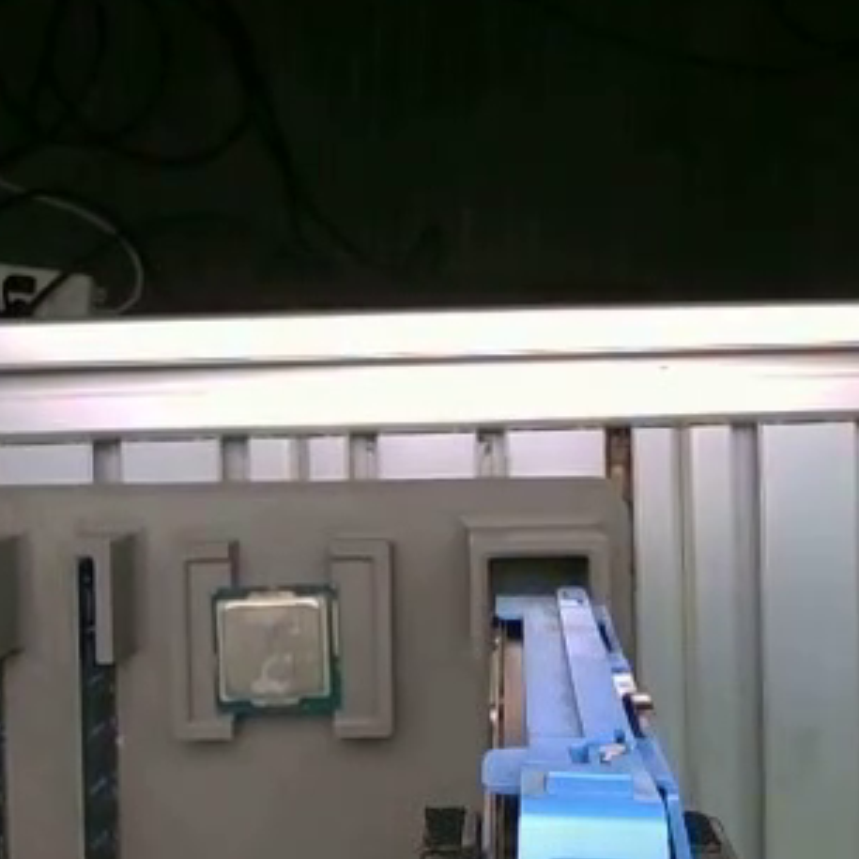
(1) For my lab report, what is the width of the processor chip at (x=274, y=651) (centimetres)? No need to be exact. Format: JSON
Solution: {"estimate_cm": 4}
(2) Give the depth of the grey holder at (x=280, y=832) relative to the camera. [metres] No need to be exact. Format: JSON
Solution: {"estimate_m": 0.34}
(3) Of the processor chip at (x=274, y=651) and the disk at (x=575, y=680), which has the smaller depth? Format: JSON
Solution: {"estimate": "disk"}
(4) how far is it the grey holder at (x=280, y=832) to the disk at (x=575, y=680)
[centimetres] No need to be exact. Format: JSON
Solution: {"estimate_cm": 19}
